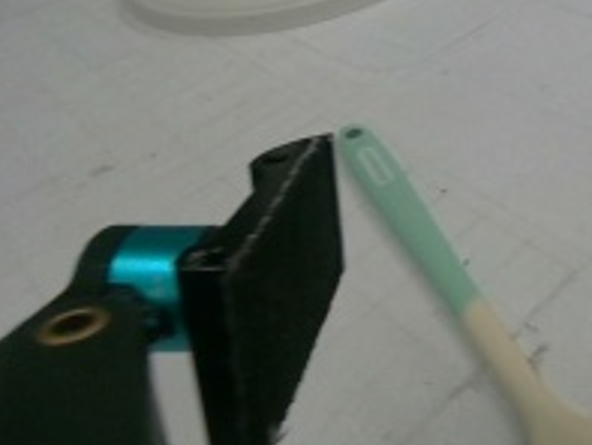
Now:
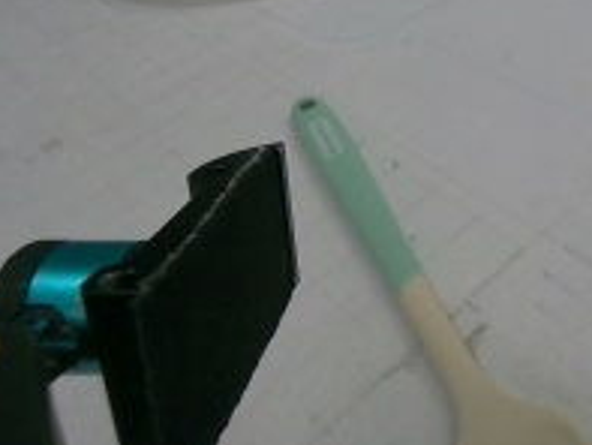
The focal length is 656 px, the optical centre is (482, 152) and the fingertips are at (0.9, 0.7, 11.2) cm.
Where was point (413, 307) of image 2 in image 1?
[475, 328]
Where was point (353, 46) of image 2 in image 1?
[391, 76]
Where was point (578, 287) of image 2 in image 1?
out of view
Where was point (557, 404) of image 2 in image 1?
out of view
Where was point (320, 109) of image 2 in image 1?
[366, 137]
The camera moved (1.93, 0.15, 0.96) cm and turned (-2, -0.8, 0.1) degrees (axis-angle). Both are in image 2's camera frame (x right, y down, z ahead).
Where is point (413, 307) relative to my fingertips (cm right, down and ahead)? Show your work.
In image 1: (475, 328)
Lens distortion: small
Without the rotation = (475, 328) rotated by (2, 0.8, -0.1) degrees = (484, 304)
Shift in x = 484 - 413 = 71 px
Pixels from centre = 484 - 482 = 2 px
Depth = (focal length × move right - pixels from centre × move ahead) / shift = (656 × 1.93 - 2 × 0.96) / 71 = (1266.08 - 1.92) / 71 = 1264.16 / 71 = 17.8 cm
Right of the camera = (x - centre x) × depth / focal length = (413 - 482) × 17.8 / 656 = -1.9 cm
Down from the camera = (y - centre y) × depth / focal length = (307 - 152) × 17.8 / 656 = 4.2 cm
Offset = (right, down, depth) - fingertips = (-1.9, 4.2, 17.8) - (0.9, 0.7, 11.2) = (-2.8, 3.5, 6.6) cm
Is that point where the fingertips would close? no
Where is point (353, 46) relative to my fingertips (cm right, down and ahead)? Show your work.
In image 1: (391, 76)
Lens distortion: small
Without the rotation = (391, 76) rotated by (2, 0.8, -0.1) degrees = (400, 53)
Shift in x = 400 - 353 = 47 px
Pixels from centre = 400 - 482 = -82 px
Depth = (focal length × move right - pixels from centre × move ahead) / shift = (656 × 1.93 - (-82) × 0.96) / 47 = (1266.08 - (-78.72)) / 47 = 1344.8 / 47 = 28.6 cm
Right of the camera = (x - centre x) × depth / focal length = (353 - 482) × 28.6 / 656 = -5.6 cm
Down from the camera = (y - centre y) × depth / focal length = (46 - 152) × 28.6 / 656 = -4.6 cm
Offset = (right, down, depth) - fingertips = (-5.6, -4.6, 28.6) - (0.9, 0.7, 11.2) = (-6.5, -5.3, 17.4) cm
Is that point where the fingertips would close? no
